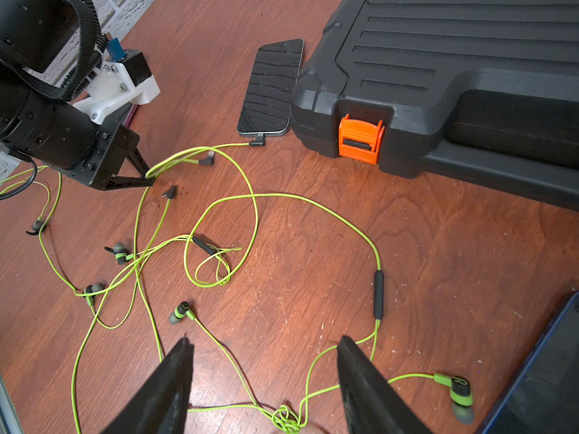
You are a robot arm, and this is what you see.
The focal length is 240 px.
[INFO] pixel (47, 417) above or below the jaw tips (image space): below
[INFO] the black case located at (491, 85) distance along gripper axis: 0.12 meters
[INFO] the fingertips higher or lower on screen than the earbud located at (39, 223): lower
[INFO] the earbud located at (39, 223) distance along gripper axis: 0.25 meters
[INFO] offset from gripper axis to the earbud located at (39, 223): left: 0.34 meters and down: 0.09 meters
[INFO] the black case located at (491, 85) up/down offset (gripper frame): up: 0.09 meters
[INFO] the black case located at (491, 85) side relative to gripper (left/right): right
